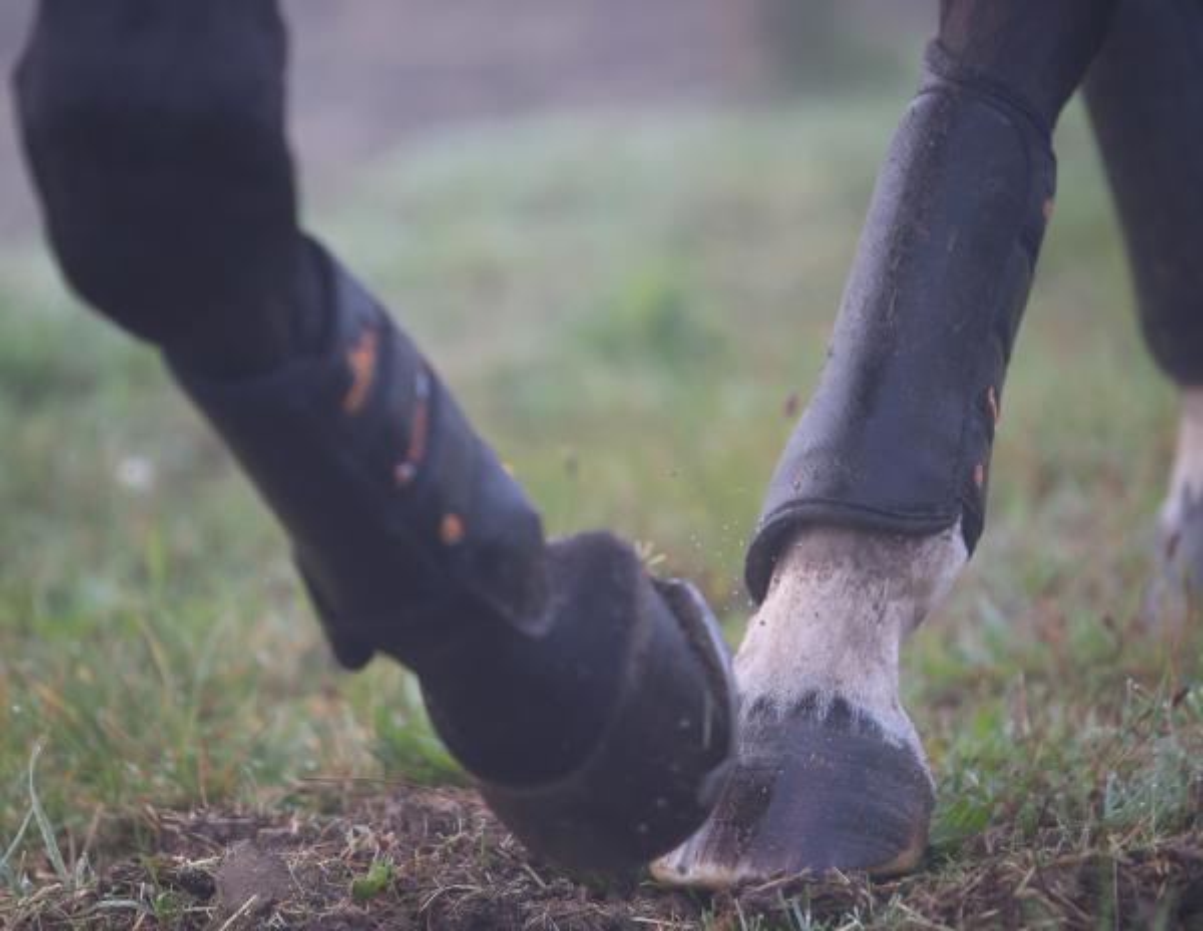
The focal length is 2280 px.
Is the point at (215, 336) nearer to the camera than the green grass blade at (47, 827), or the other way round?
point at (215, 336)
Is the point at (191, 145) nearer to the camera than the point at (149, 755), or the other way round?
point at (191, 145)
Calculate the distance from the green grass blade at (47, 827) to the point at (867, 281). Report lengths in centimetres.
48.0
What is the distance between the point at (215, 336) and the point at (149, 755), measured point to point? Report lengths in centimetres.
46.7
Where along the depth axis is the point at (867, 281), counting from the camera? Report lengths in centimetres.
110.1
